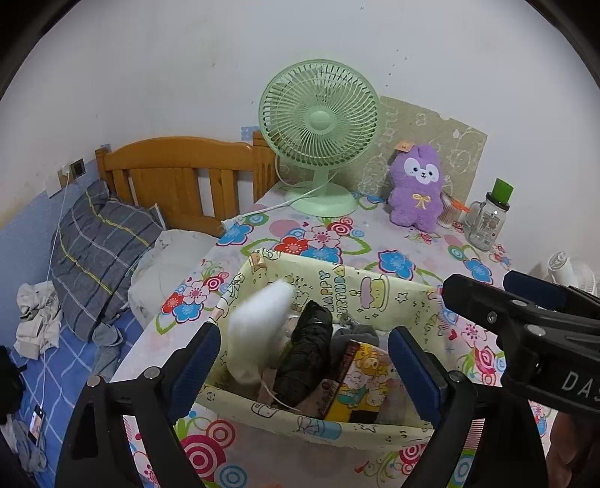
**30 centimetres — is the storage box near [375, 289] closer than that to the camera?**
Yes

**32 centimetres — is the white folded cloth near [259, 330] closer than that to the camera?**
Yes

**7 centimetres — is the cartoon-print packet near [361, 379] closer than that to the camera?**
No

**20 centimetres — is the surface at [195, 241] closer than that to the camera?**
No

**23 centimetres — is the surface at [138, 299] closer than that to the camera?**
No

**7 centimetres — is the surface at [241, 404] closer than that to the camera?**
No

